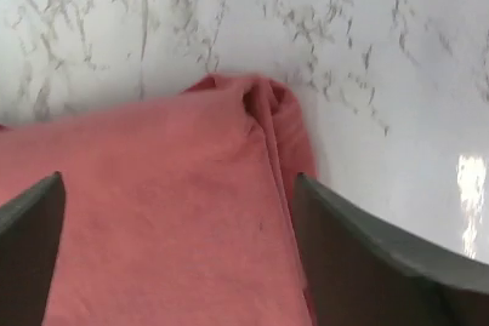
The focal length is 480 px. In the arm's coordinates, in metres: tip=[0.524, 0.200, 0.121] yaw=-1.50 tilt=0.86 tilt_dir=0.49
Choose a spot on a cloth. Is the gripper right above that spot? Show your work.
Cloth: at (178, 312)
Going straight down, the gripper lands at: (244, 154)
Gap right in the image ~ -0.037 m
Gap up in the image ~ -0.087 m
Image right, in the arm's axes = (cos(yaw), sin(yaw)) = (cos(-1.50), sin(-1.50)) = (0.071, -0.997)
Image up, in the arm's axes = (-sin(yaw), cos(yaw)) = (0.997, 0.071)
Move = gap right * image right + gap up * image up = -0.037 * (0.071, -0.997) + (-0.087) * (0.997, 0.071) = (-0.089, 0.031) m
New position = tip + move = (0.524, 0.200) + (-0.089, 0.031) = (0.435, 0.231) m
Length of the move = sqrt((-0.089)**2 + 0.031**2) = 0.094 m
Lined up (within 0.02 m)? 0.094 >= 0.02, so no
